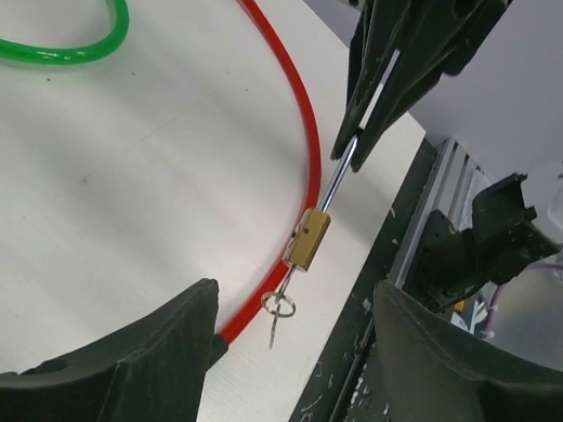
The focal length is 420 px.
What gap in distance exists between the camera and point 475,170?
71.9 centimetres

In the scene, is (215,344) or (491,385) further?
(215,344)

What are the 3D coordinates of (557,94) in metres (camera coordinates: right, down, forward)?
(0.418, -0.177, 0.621)

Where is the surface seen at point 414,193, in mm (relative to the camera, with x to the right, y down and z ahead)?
(192, -26, 603)

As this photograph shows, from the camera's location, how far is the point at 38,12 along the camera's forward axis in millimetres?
375

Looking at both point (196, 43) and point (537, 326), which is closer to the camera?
point (196, 43)

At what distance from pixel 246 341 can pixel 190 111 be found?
0.22 meters

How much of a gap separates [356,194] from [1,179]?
13.70 inches

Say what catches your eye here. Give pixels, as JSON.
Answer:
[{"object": "key", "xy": [276, 314]}]

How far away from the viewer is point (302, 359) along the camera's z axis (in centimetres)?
35.1

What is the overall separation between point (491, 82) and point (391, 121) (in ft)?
1.80

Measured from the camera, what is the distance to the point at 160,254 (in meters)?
0.33

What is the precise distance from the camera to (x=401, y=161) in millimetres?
594

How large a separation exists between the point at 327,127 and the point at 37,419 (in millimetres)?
506

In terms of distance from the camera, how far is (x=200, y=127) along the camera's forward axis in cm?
41.4

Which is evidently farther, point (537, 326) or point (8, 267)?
point (537, 326)

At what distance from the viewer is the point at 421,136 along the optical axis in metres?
0.67

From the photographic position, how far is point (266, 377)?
0.33 meters
